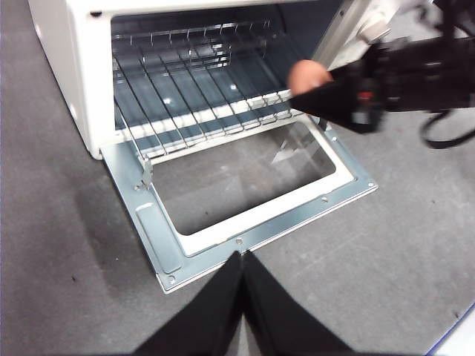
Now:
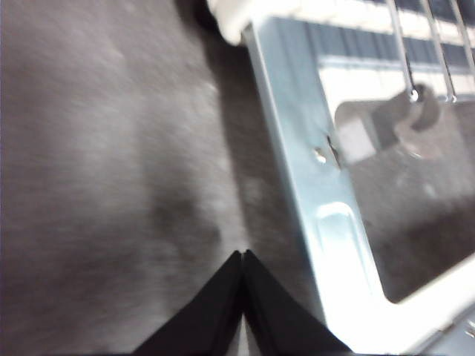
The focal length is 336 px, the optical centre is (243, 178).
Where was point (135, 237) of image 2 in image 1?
[80, 240]
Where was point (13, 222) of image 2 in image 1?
[35, 243]
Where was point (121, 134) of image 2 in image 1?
[70, 205]
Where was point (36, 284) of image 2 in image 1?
[45, 261]
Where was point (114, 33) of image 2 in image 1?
[63, 170]
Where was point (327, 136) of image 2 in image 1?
[141, 180]
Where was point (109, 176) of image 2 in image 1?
[67, 221]
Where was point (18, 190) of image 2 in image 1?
[35, 232]
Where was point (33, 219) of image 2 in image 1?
[41, 241]
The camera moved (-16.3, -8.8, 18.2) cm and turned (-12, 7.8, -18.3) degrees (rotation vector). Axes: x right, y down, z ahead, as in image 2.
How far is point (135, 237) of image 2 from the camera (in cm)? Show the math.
In image 1: (80, 240)
Lens distortion: small
Without the rotation = (80, 240) rotated by (12, -7.8, 18.3) degrees = (19, 106)
Parallax in y = 106 - 237 = -131 px
Pixels from centre = 106 - 178 = -72 px
Depth = (focal length * move down - pixels from centre * move ahead) / parallax = (336 * (-8.8) - (-72) * 18.2) / (-131) = (-2956.8 - (-1310.4)) / (-131) = -1646.4 / (-131) = 12.6 cm
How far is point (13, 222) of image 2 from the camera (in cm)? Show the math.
In image 1: (35, 243)
Lens distortion: small
Without the rotation = (35, 243) rotated by (12, -7.8, 18.3) degrees = (-34, 93)
Parallax in y = 93 - 222 = -129 px
Pixels from centre = 93 - 178 = -85 px
Depth = (focal length * move down - pixels from centre * move ahead) / parallax = (336 * (-8.8) - (-85) * 18.2) / (-129) = (-2956.8 - (-1547)) / (-129) = -1409.8 / (-129) = 10.9 cm
